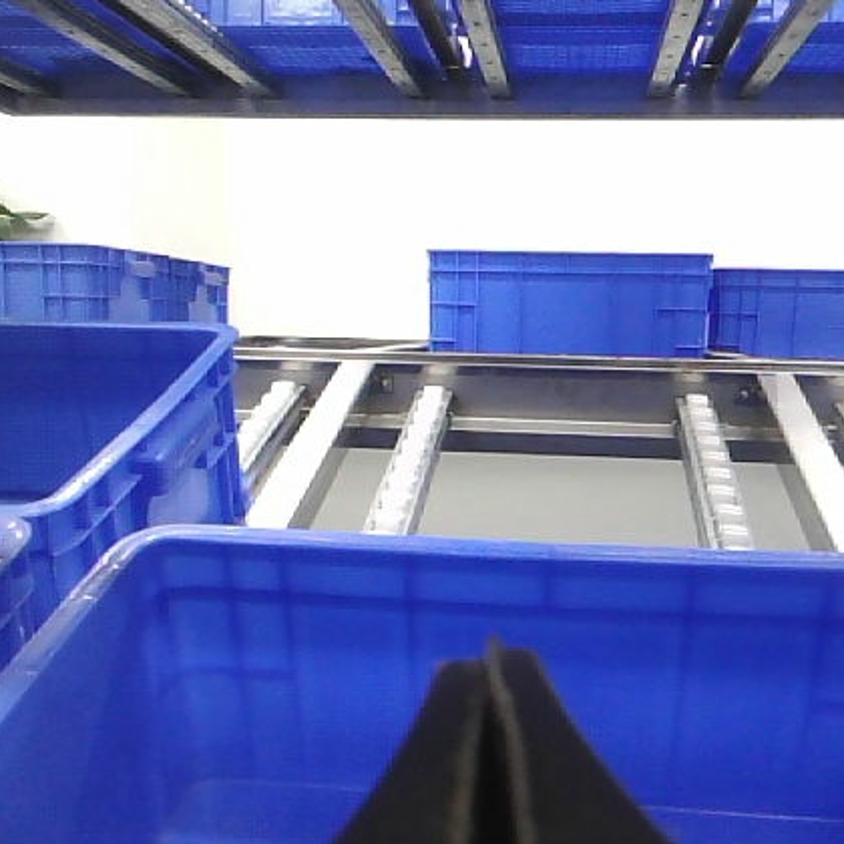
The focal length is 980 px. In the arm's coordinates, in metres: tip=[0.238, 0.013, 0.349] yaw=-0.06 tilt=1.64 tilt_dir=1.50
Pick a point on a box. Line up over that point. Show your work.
Box: pixel (736, 686)
Where the gripper would land: below the picture
Offset right in the picture: about 0.115 m
Offset up in the picture: about 0.332 m
Picture right, in the arm's axes = (cos(yaw), sin(yaw)) = (cos(-0.06), sin(-0.06)) = (0.998, -0.060)
Picture up, in the arm's axes = (-sin(yaw), cos(yaw)) = (0.060, 0.998)
Move = offset right * picture right + offset up * picture up = 0.115 * (0.998, -0.060) + 0.332 * (0.060, 0.998) = (0.135, 0.324) m
Goal = tip + move = (0.238, 0.013) + (0.135, 0.324) = (0.373, 0.337) m
Distance to move = sqrt(0.135^2 + 0.324^2) = 0.351 m
Lined up to begin with (within 0.02 m)? 0.351 >= 0.02, so no
